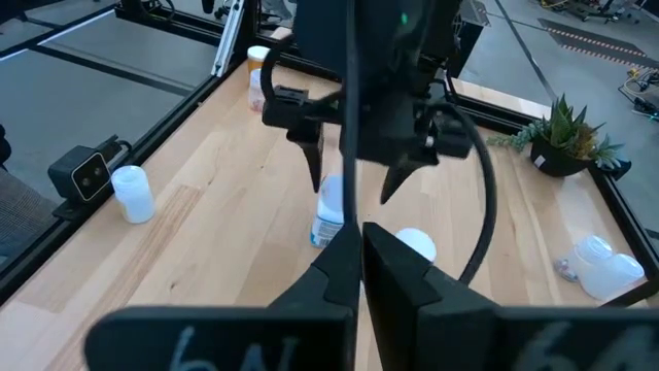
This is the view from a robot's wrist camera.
Which side would I find the white-capped labelled medicine bottle @ (134,195) on relative to my fingers, left or right?
Options: right | left
Answer: left
Which side would I find the white cap @ (422,240) on relative to my fingers, left or right?
Options: right | left
Answer: right
In the wrist-mounted camera's picture, how far above or below the tool's aim does the white cap @ (422,240) appear?
Options: 126mm up | 126mm down
Answer: 126mm down
Ignoring left-right and up-down, how far ahead of the fingers along the gripper's pointing direction is the white cap @ (422,240)?
Options: 455mm | 214mm | 970mm | 2064mm
Answer: 214mm
How far away from the viewer does the white-capped labelled medicine bottle @ (134,195) sit?
Options: 346mm | 167mm
Answer: 346mm
